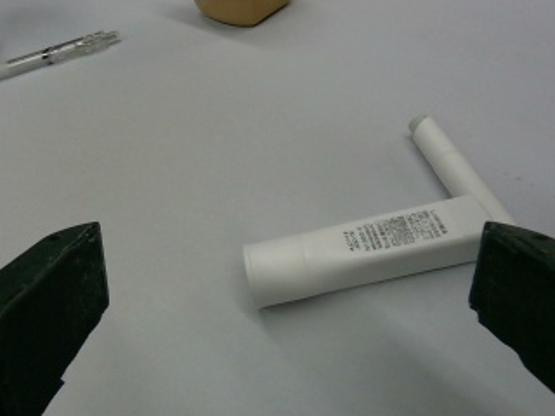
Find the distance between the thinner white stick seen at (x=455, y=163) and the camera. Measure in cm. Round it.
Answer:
17
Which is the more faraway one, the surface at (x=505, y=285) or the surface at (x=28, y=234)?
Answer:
surface at (x=28, y=234)
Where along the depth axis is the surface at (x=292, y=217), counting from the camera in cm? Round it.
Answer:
17
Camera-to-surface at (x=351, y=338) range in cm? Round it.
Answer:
14
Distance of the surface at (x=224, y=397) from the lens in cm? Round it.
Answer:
13
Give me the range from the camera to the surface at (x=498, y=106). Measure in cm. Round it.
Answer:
20
